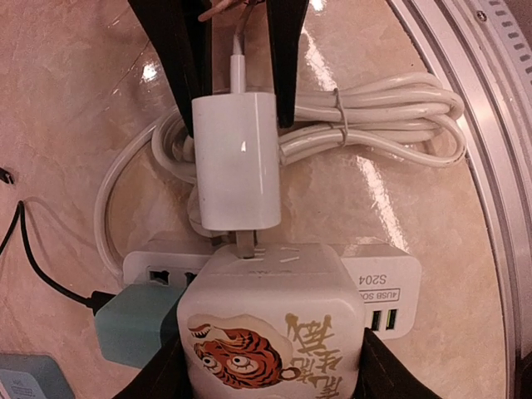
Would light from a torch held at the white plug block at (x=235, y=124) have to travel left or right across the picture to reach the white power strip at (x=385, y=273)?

Right

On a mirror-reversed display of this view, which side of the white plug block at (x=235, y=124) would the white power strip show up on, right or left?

Left

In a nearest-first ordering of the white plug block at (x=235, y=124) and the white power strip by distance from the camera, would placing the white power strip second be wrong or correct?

Correct

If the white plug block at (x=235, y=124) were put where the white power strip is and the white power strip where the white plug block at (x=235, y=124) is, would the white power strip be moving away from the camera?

No

